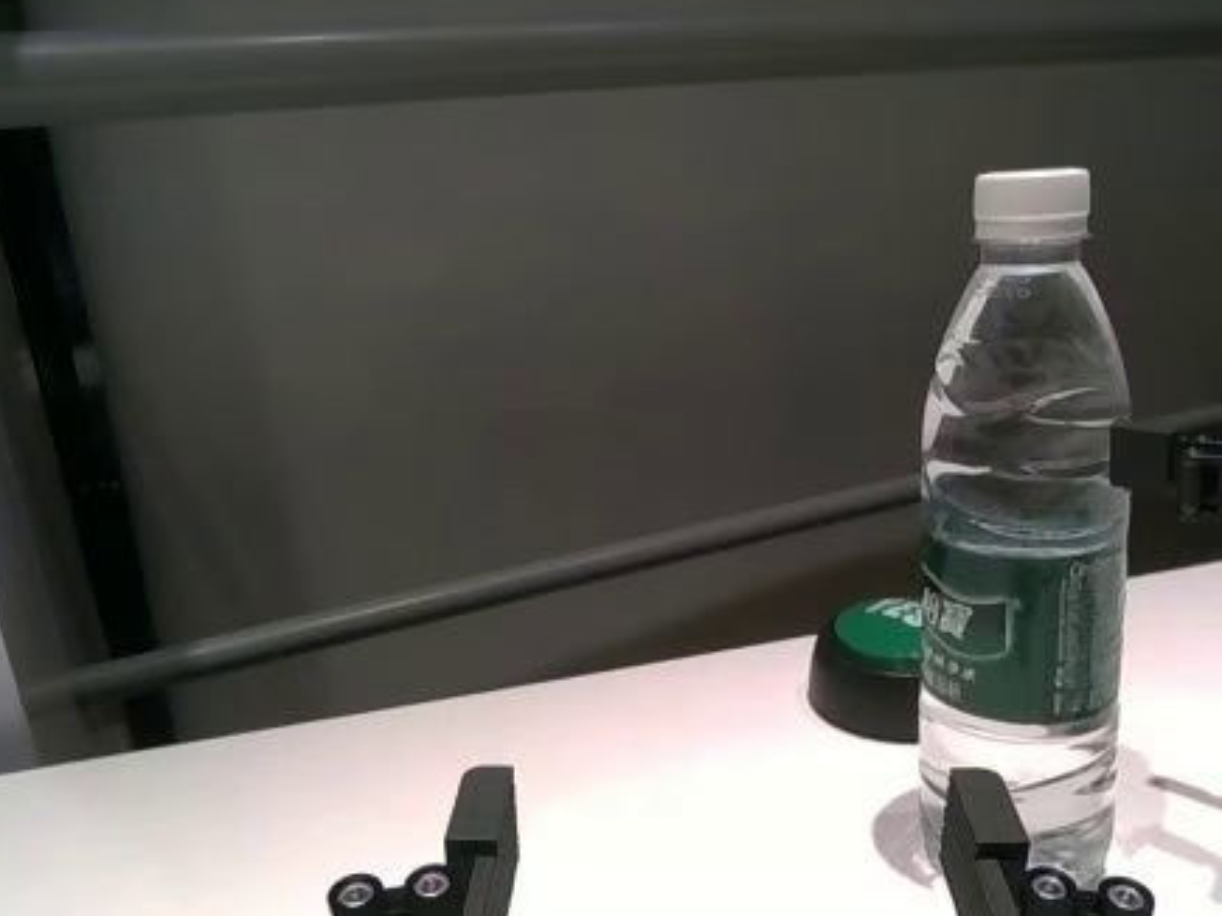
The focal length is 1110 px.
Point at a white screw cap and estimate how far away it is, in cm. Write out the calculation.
Location: (1023, 206)
Endpoints: (976, 205), (1088, 205)
Span in the image = 1088 − 976 = 112 px
True span ≈ 3.0 cm
Distance from the camera = focal length × true span ÷ span in the image = 1110 × 3.0 ÷ 112 = 29.7 cm
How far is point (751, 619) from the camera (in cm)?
111.6
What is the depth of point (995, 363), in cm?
31.0
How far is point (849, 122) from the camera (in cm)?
100.9
